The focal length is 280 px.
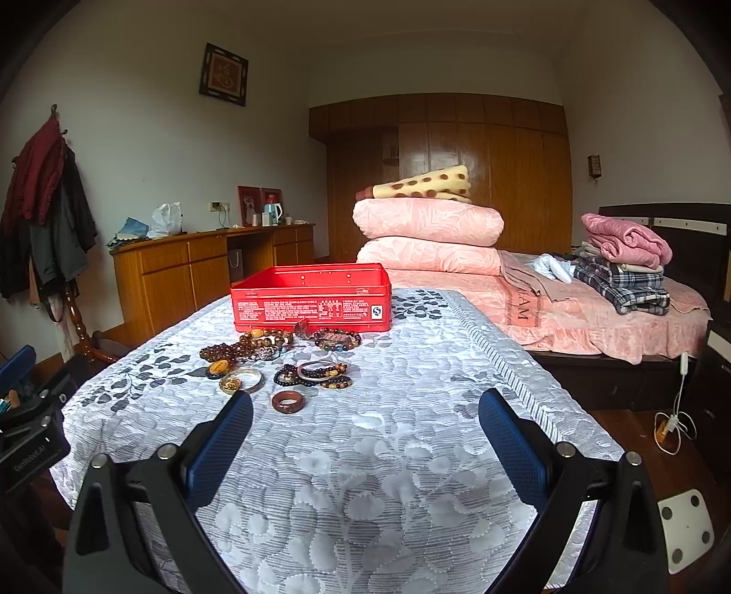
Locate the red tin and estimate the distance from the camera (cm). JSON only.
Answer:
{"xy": [313, 299], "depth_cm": 38.9}

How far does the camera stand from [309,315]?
1.297ft

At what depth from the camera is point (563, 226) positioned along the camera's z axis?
9.210 feet

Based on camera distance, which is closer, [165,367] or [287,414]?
[287,414]

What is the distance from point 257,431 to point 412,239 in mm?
1069

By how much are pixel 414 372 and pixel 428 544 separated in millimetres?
192

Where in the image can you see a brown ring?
[287,402]

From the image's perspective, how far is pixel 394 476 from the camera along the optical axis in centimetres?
15.6

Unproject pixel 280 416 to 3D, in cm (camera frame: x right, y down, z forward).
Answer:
(-7.1, 8.8, 21.8)

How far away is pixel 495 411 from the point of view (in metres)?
0.091

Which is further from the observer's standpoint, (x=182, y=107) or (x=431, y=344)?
(x=182, y=107)

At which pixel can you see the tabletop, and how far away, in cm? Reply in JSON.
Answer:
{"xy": [411, 457], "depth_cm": 17.1}

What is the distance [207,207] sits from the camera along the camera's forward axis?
2.111m

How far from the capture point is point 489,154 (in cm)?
287.2

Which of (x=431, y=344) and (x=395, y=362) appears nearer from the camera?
(x=395, y=362)

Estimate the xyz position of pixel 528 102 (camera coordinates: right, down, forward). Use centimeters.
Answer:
(212.2, -272.7, 243.0)

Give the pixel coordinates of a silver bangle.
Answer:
(320, 373)

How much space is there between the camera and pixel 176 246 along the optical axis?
144.6 centimetres

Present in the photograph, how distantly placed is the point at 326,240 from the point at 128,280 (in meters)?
3.336

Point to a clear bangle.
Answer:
[243,380]

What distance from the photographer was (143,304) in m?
1.280

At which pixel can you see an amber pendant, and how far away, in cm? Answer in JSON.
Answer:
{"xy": [218, 367], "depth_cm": 28.1}

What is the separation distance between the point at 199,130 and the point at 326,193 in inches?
102.43
